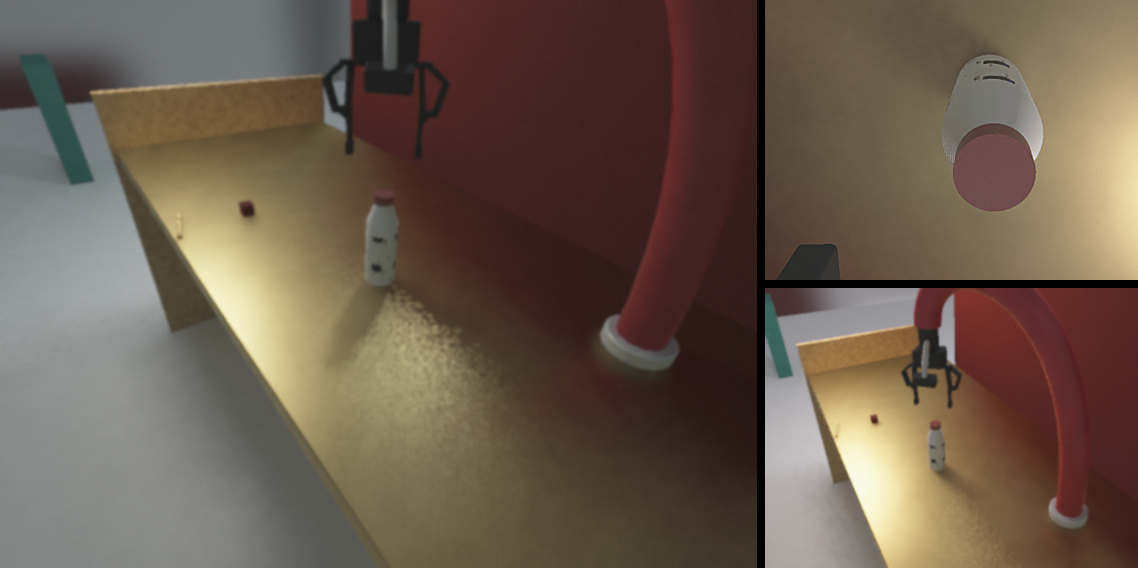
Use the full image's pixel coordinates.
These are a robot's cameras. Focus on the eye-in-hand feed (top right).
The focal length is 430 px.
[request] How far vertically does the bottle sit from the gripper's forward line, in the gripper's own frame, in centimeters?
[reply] 1.1cm up
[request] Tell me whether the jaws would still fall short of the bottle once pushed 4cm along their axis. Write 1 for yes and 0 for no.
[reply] 1
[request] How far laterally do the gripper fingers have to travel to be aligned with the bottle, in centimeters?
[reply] 0.3cm left
